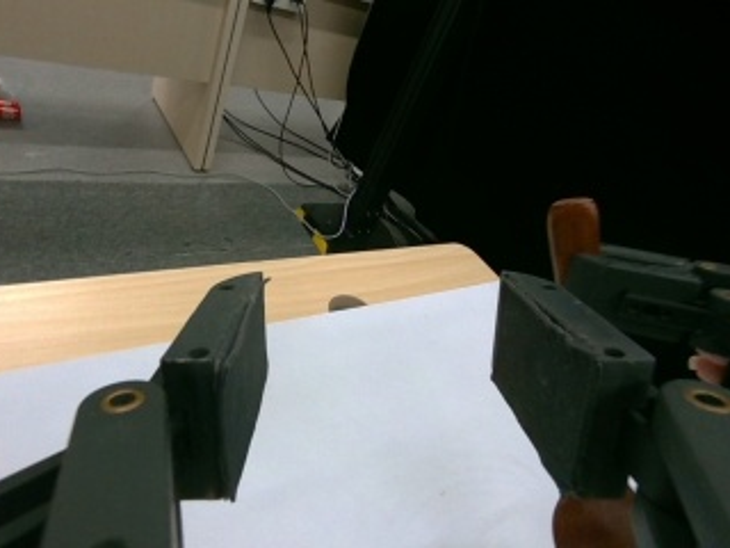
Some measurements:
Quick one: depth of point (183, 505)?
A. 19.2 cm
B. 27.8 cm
B. 27.8 cm
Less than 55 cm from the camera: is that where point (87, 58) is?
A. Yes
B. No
B. No
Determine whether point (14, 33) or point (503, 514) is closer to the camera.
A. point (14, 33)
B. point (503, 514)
B. point (503, 514)
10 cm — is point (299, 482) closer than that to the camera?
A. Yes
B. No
B. No
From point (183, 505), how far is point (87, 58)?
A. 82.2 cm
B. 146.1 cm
B. 146.1 cm
